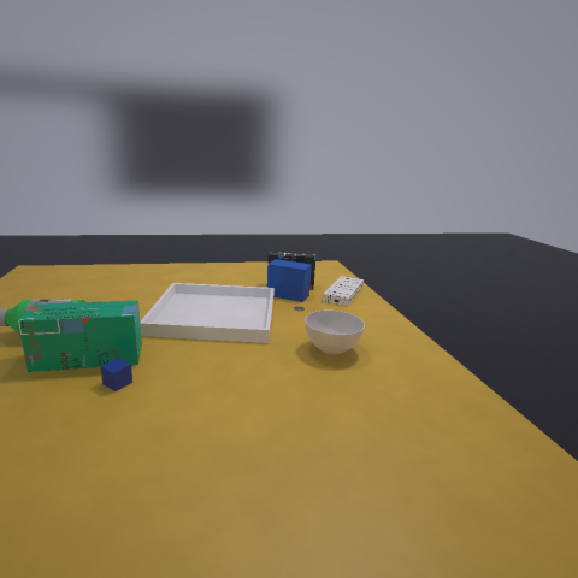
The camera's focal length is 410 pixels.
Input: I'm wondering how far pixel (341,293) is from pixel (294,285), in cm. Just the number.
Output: 10.6
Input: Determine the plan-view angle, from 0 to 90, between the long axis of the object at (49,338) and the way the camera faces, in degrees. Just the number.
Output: 75
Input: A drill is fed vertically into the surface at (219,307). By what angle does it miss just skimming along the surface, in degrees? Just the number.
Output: 90
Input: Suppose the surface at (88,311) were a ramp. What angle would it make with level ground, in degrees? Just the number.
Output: 0
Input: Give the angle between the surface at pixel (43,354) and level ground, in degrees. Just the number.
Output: 90
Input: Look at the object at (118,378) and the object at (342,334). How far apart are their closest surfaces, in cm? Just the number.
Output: 27.6
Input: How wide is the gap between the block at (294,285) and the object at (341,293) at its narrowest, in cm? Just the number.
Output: 3.7
